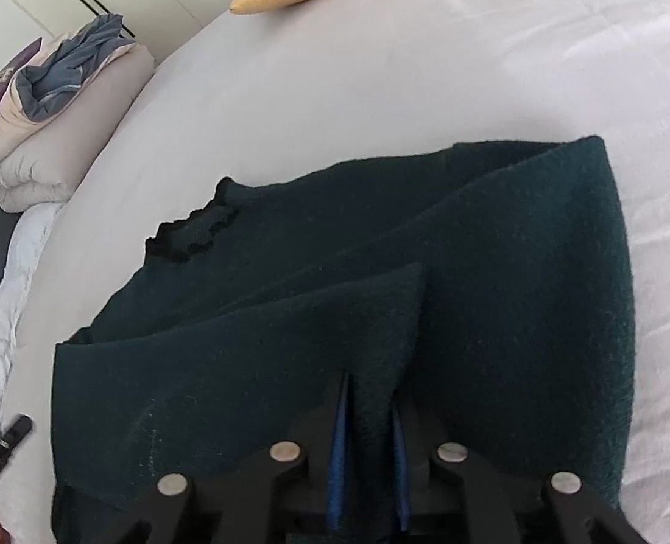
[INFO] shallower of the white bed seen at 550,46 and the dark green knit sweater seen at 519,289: the dark green knit sweater
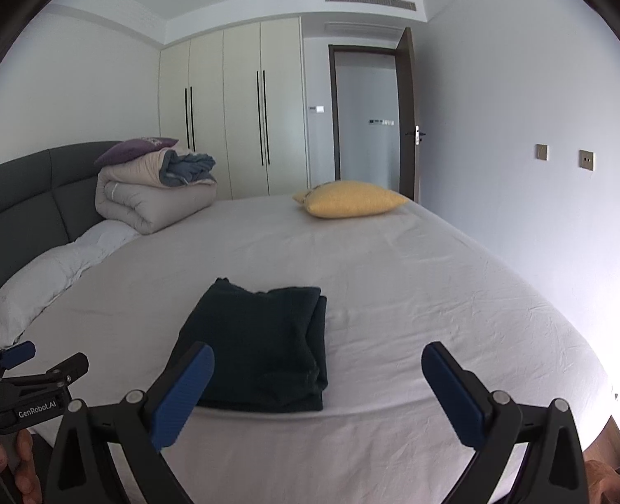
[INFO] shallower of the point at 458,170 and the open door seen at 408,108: the point at 458,170
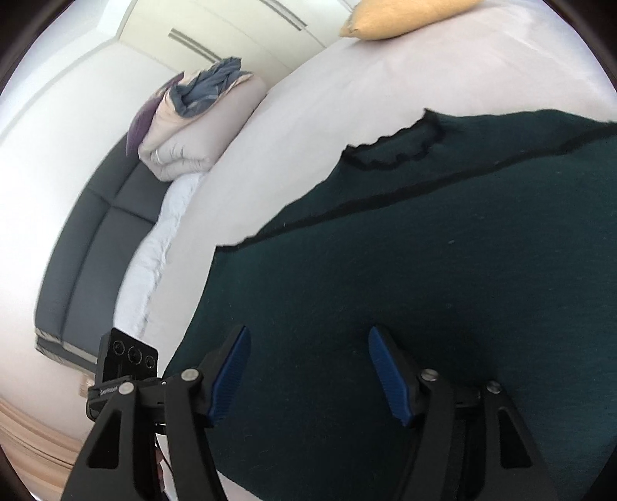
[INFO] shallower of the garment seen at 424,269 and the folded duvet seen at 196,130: the garment
